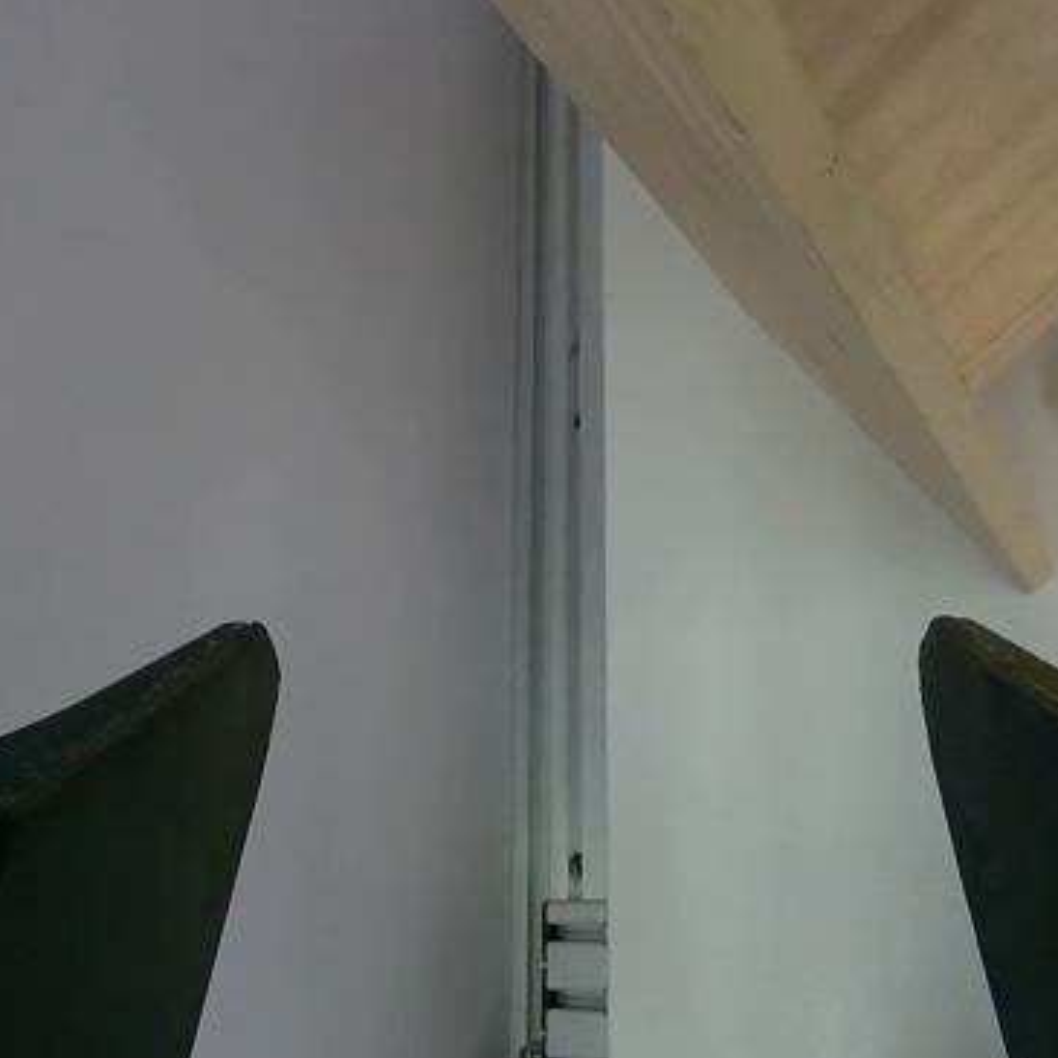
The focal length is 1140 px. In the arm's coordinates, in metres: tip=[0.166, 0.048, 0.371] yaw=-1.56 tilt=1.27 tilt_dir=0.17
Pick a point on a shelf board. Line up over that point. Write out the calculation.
Shelf board: at (1050, 10)
Spot straight below the gripper: (1016, 840)
Error right in the image ≈ 0.067 m
Error up in the image ≈ 0.199 m
Image right, in the arm's axes = (cos(yaw), sin(yaw)) = (cos(-1.56), sin(-1.56)) = (0.011, -1.000)
Image up, in the arm's axes = (-sin(yaw), cos(yaw)) = (1.000, 0.011)
Move = error right × image right + error up × image up = 0.067 × (0.011, -1.000) + 0.199 × (1.000, 0.011) = (0.200, -0.065) m
New position = tip + move = (0.166, 0.048) + (0.200, -0.065) = (0.366, -0.017) m
Distance to move = √(0.200² + (-0.065)²) = 0.210 m
Already lined up (within 0.02 m)? 0.210 ≥ 0.02, so no
